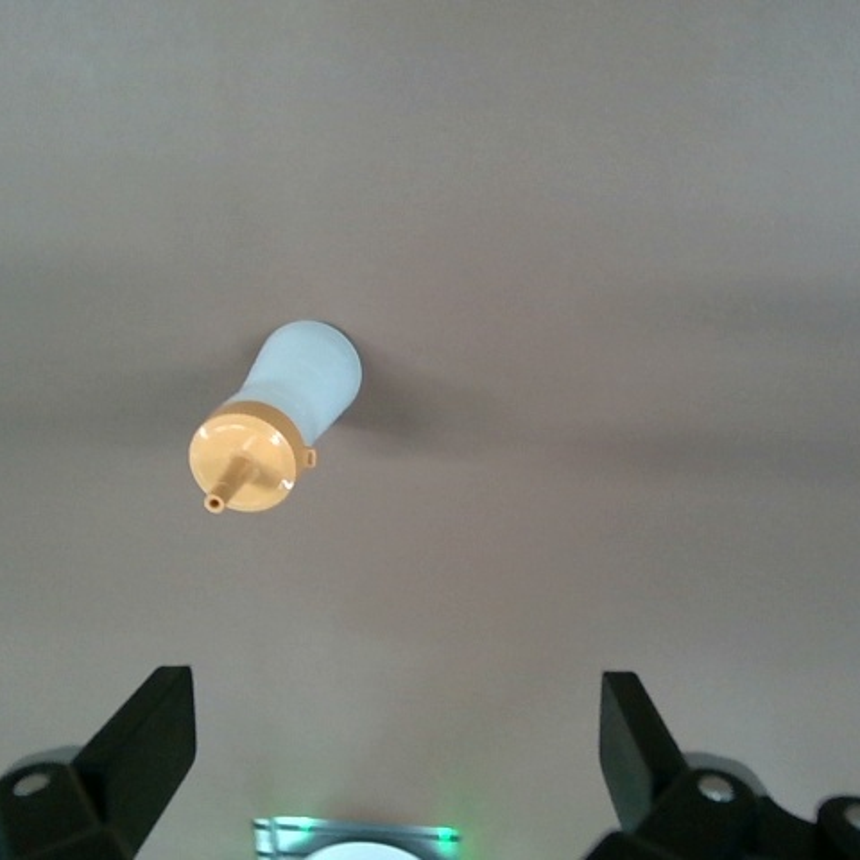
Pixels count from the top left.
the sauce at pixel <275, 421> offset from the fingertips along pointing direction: 18 cm
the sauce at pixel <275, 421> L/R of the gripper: left
